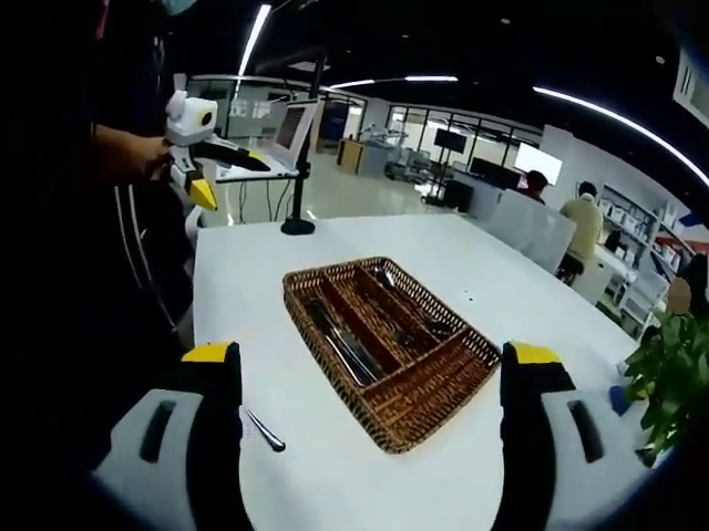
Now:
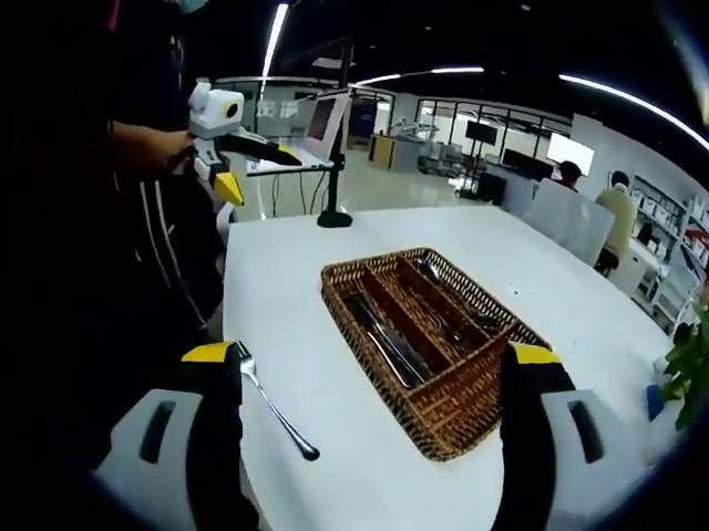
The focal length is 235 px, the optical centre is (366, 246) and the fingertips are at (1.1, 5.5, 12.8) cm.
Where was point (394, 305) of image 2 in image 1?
[350, 311]
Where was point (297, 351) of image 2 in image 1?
[262, 352]
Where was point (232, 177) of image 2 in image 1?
[206, 184]
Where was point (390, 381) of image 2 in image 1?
[345, 379]
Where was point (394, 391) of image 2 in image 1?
[349, 388]
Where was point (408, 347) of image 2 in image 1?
[363, 350]
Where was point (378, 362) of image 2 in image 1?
[333, 362]
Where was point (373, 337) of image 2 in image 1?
[331, 340]
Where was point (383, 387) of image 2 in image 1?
[339, 385]
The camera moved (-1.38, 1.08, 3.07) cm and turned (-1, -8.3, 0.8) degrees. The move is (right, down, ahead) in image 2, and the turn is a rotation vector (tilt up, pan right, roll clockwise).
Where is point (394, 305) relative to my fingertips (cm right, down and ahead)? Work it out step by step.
Match in image 1: (350, 311)
Lens distortion: small
With the camera's turn undone = (350, 311) rotated by (1, 8.3, -0.8) degrees = (385, 307)
Shift in x = 385 - 394 = -9 px, too small to triangulate
Estimated depth ≈ 35.4 cm
Right of the camera ≈ 4.4 cm
Down from the camera ≈ 9.2 cm
Offset = (right, down, depth) - fingertips = (4.4, 9.2, 35.4) - (1.1, 5.5, 12.8) = (3.3, 3.7, 22.6) cm
Between the fingers? no
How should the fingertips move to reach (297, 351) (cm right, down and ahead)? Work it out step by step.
Match in image 1: (262, 352)
Lens distortion: too large to triangulate
Estimated depth ≈ 29.8 cm
Right of the camera ≈ -9.8 cm
Down from the camera ≈ 14.8 cm
Offset = (right, down, depth) - fingertips = (-9.8, 14.8, 29.8) - (1.1, 5.5, 12.8) = (-10.9, 9.3, 17.0) cm
Between the fingers? no
